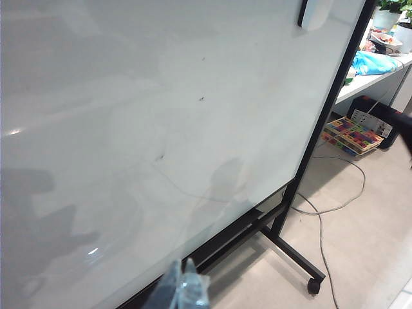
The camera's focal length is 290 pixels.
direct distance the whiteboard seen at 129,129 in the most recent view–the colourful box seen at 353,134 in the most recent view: 208.4 centimetres
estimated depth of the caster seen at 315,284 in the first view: 120.8 centimetres
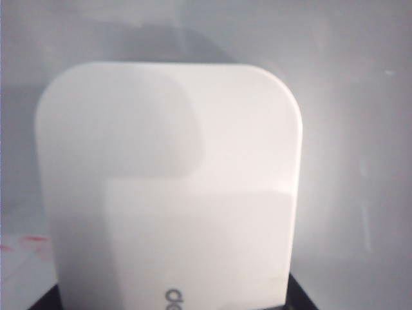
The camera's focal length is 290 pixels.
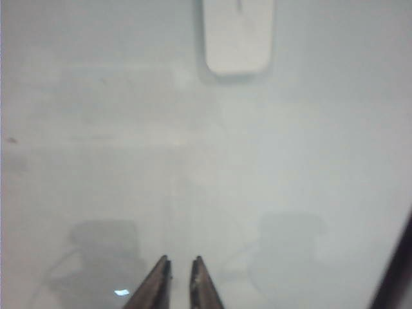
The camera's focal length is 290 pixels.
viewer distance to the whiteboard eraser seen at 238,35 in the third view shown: 30.0 centimetres
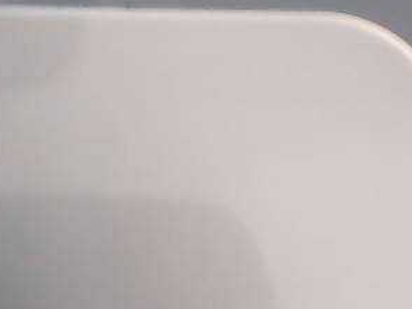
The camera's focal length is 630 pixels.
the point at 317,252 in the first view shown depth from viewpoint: 142.7 centimetres
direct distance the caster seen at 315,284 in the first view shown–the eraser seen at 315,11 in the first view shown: 105.8 centimetres
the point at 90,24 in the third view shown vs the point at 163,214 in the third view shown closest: the point at 90,24 in the third view shown
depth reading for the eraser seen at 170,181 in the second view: 7.0 centimetres
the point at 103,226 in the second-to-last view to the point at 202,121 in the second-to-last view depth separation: 6.7 centimetres
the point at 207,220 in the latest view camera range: 6.8 centimetres
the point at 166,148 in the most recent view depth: 6.8 centimetres
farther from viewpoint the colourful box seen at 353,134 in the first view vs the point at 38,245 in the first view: the colourful box seen at 353,134 in the first view
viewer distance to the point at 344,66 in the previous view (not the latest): 32.1 centimetres
